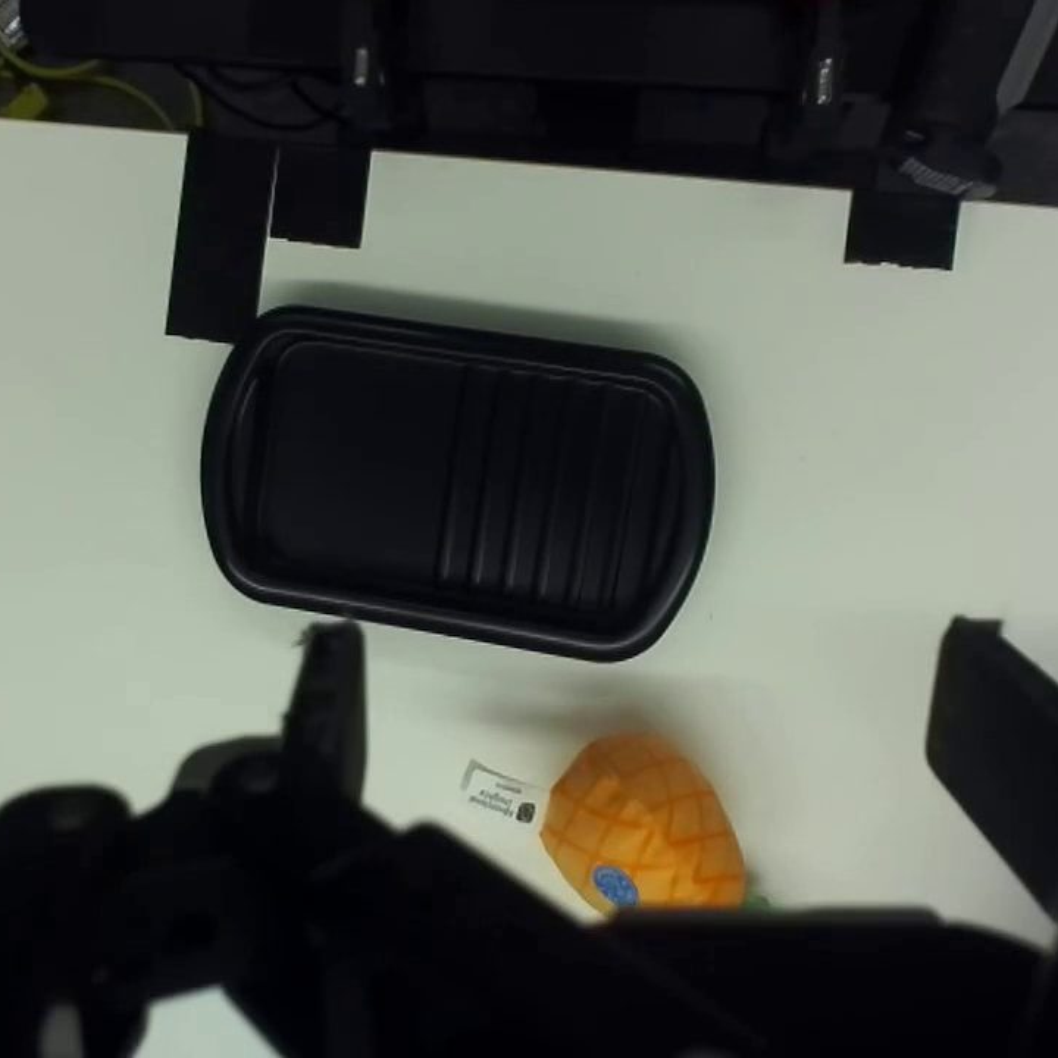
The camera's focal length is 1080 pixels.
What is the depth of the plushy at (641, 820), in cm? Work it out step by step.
Real size ~ 8.6 cm
Edge pixels: (541, 825), (727, 816)
Apparent size = sqrt((727 - 541)**2 + (825 - 816)**2) = 186 px
Depth = focal length * real size / apparent size = 1080 * 8.6 / 186 = 49.9 cm
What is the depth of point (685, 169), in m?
0.579
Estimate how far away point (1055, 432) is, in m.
0.518
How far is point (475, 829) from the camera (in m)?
0.588
